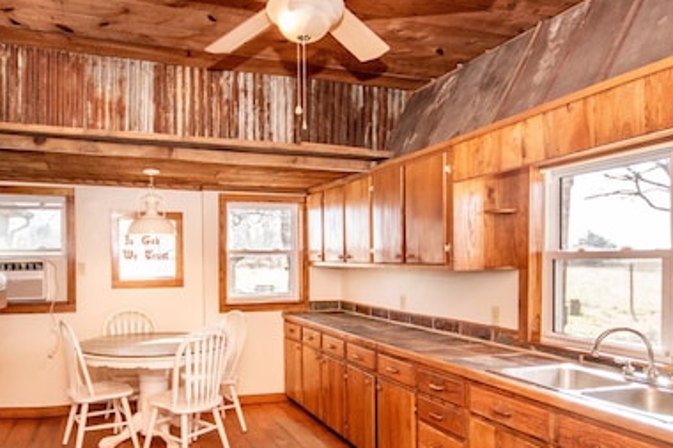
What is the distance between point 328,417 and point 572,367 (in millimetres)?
1961

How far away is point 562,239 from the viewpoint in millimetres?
2959

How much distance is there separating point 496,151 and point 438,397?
138cm

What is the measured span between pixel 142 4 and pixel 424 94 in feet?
7.24

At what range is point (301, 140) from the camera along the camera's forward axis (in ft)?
11.8

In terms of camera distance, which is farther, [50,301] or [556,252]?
[50,301]

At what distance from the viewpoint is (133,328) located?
14.0 feet

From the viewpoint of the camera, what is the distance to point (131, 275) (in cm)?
445

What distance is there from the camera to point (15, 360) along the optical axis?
3912mm

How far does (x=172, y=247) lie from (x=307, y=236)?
1381 millimetres

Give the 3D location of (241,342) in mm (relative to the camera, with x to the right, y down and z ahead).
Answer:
(-769, 955, 3795)

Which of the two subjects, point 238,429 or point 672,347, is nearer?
point 672,347

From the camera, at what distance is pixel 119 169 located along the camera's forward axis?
369 centimetres

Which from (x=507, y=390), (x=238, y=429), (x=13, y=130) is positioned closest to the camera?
(x=507, y=390)

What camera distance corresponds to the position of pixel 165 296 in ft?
14.9

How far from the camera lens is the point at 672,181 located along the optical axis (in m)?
2.45

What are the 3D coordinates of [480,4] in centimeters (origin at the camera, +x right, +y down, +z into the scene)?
(70, -111, 287)

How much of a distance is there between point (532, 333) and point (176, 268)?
3.13 metres

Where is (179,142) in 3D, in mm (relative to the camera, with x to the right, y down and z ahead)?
(-1064, -542, 3239)

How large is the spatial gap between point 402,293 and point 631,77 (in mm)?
2310

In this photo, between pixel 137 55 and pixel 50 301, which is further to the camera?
pixel 50 301

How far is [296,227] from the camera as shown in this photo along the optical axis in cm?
518

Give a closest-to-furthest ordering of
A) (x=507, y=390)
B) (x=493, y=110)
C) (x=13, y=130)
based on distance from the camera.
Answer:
(x=507, y=390), (x=13, y=130), (x=493, y=110)
